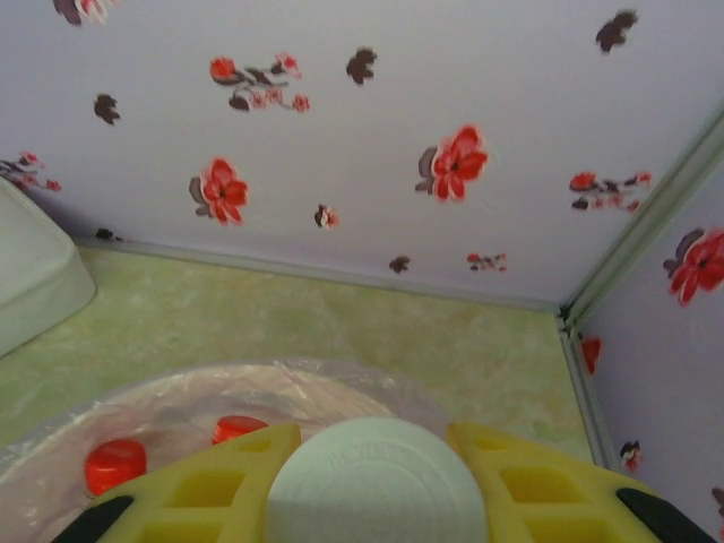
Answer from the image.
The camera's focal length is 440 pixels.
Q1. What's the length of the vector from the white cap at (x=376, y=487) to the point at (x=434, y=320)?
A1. A straight line from the white cap at (x=376, y=487) to the point at (x=434, y=320) would be 62.4 cm long.

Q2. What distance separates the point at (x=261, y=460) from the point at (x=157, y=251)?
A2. The distance of the point at (x=261, y=460) from the point at (x=157, y=251) is about 70.7 cm.

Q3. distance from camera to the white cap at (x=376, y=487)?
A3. The white cap at (x=376, y=487) has a depth from the camera of 6.9 cm.

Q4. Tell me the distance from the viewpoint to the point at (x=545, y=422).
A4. The distance between the lens and the point at (x=545, y=422) is 59.3 cm.

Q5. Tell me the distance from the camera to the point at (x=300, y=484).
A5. Looking through the camera, the point at (x=300, y=484) is about 7.0 cm away.

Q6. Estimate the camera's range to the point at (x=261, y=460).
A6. The point at (x=261, y=460) is at a depth of 8.0 cm.

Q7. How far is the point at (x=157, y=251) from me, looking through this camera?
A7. From where the picture was taken, the point at (x=157, y=251) is about 70.9 cm away.

